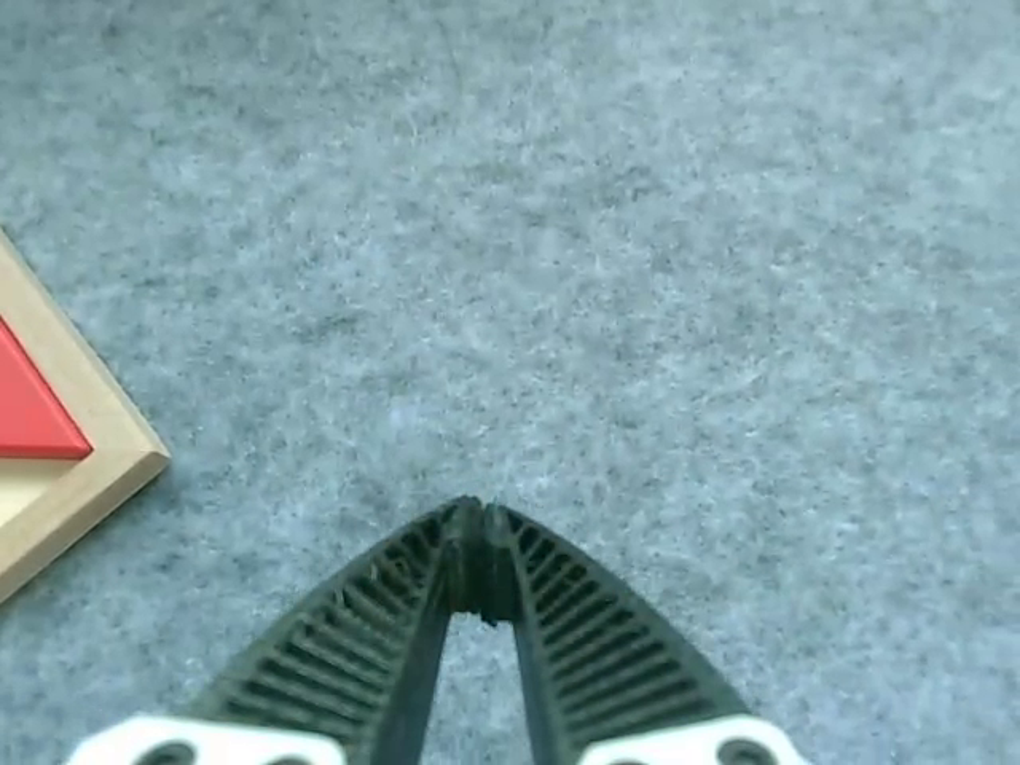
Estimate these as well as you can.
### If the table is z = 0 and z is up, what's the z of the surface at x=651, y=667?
~6.0cm

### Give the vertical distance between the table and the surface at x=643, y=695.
~6.3cm

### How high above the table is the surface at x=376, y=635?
~5.8cm

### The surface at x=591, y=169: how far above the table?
~0.0cm

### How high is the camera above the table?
~15.3cm

